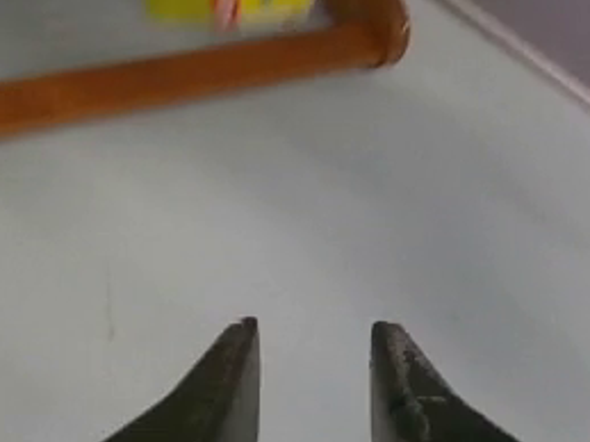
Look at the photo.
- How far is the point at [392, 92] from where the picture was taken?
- It's roughly 0.448 m from the lens.
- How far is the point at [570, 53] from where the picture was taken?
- It's roughly 0.551 m from the lens.
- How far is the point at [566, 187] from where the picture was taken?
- It's roughly 0.467 m from the lens.
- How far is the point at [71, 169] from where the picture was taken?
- It's roughly 0.363 m from the lens.
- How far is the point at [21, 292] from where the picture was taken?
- It's roughly 0.335 m from the lens.
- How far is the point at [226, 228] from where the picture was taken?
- It's roughly 0.379 m from the lens.
